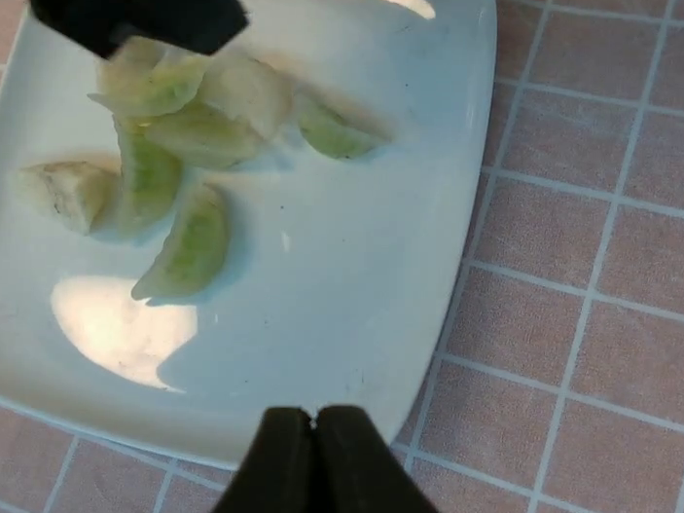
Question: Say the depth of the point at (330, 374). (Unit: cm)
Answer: ~36.3 centimetres

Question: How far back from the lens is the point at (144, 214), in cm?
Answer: ~39.3 centimetres

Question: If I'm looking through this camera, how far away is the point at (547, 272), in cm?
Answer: ~35.8 centimetres

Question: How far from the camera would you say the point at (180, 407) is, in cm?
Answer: ~37.5 centimetres

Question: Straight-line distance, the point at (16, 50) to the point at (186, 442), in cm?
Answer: ~21.5 centimetres

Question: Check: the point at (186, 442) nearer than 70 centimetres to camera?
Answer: yes

